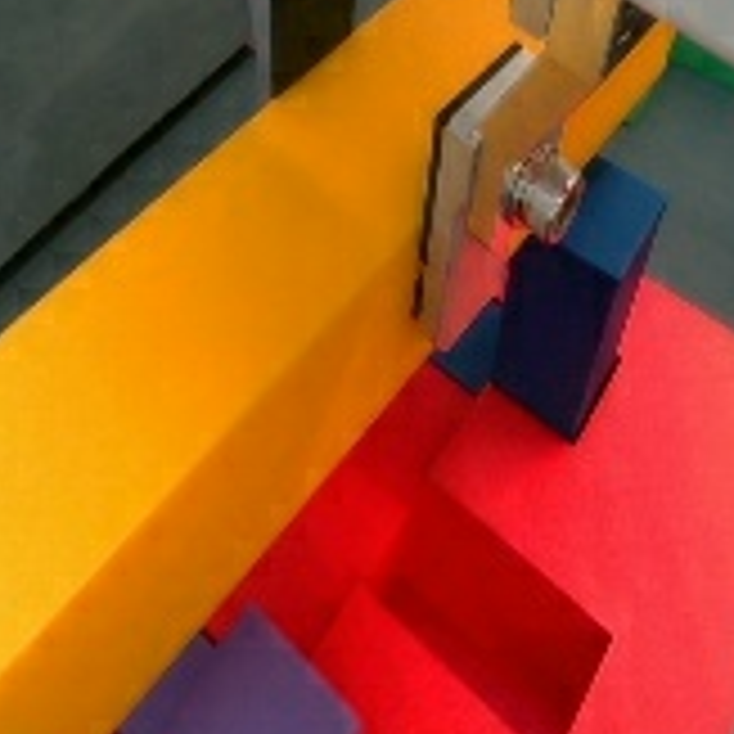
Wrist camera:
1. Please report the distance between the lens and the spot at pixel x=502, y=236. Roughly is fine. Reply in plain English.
The spot at pixel x=502, y=236 sits about 133 millimetres away.
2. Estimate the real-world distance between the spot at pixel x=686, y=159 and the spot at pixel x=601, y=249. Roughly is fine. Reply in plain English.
It's about 216 millimetres.
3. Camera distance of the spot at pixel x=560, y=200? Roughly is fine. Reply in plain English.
About 106 millimetres from the camera.
